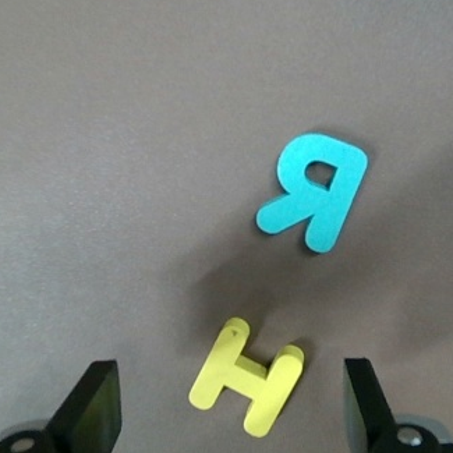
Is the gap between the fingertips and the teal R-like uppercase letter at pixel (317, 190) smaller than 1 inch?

no

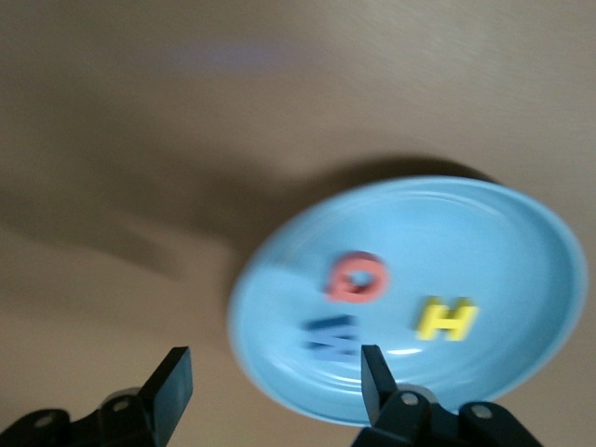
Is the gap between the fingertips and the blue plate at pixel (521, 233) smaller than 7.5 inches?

yes

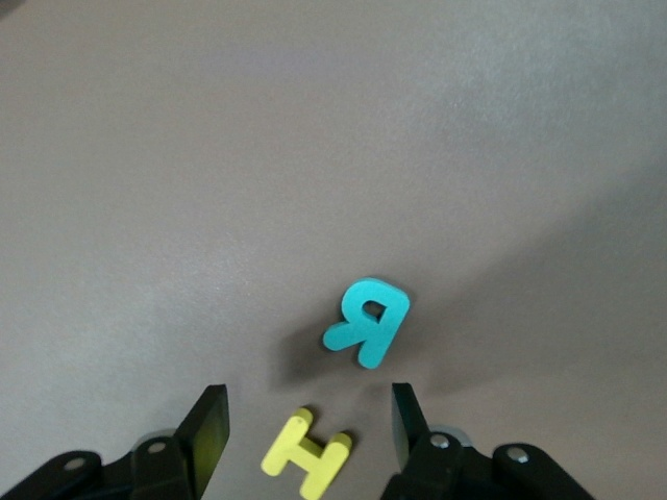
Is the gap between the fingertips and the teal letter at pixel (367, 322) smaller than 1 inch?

no

